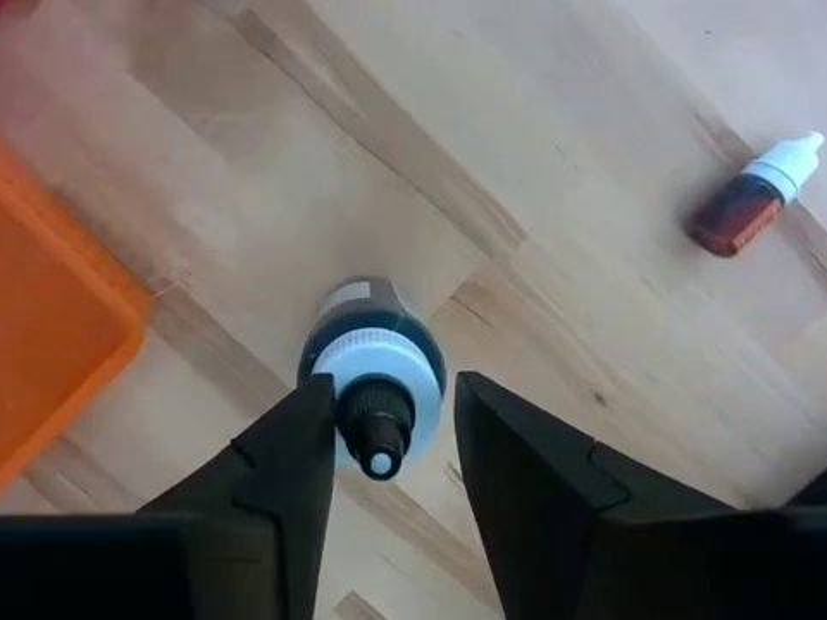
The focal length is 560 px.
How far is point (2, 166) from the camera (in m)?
0.19
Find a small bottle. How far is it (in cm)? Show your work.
Pixel: (745, 205)
Edges: (704, 245), (820, 135)
Span in pixels = √((820 − 704)² + (245 − 135)²) = 160 px
Real span ≈ 5.0 cm
Distance from the camera = focal length × real span / span in pixels = 560 × 5.0 / 160 = 17.5 cm
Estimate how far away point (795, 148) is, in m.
0.18
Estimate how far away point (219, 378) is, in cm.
21.0
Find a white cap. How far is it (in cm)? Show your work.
Pixel: (788, 164)
Edges: (774, 148), (810, 174)
Span in pixels = √((810 − 774)² + (174 − 148)²) = 44 px
Real span ≈ 1.4 cm
Distance from the camera = focal length × real span / span in pixels = 560 × 1.4 / 44 = 17.8 cm
